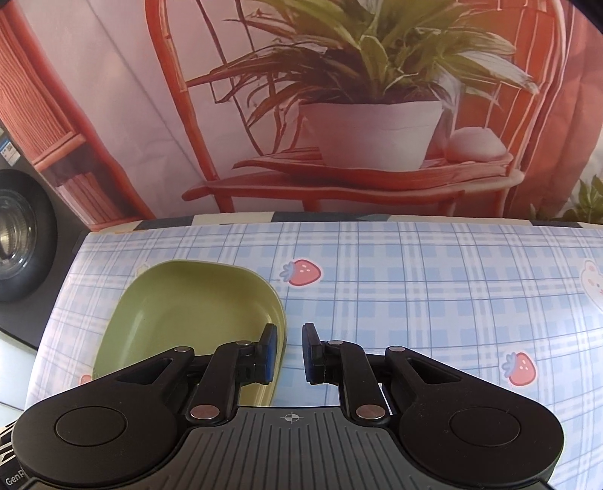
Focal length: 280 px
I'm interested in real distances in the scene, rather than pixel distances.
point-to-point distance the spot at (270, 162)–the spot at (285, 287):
0.17 m
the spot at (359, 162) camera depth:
0.29 m
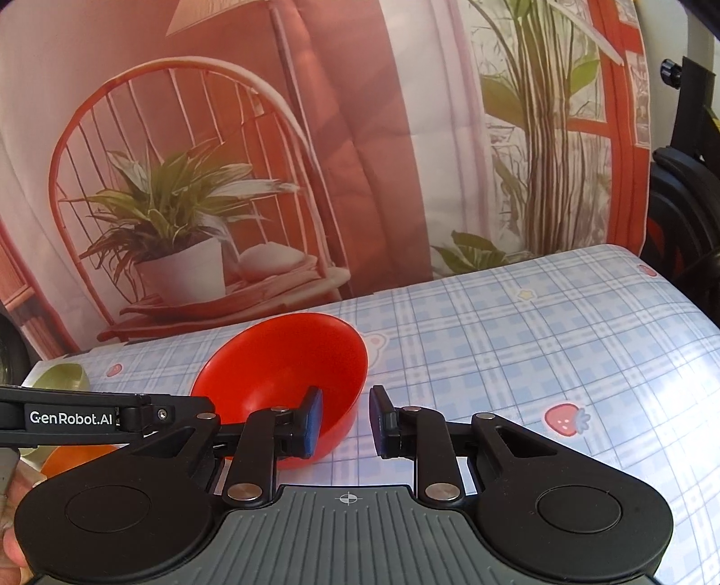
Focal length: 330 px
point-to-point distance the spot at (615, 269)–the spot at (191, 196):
0.50 m
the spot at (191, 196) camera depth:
0.37 m
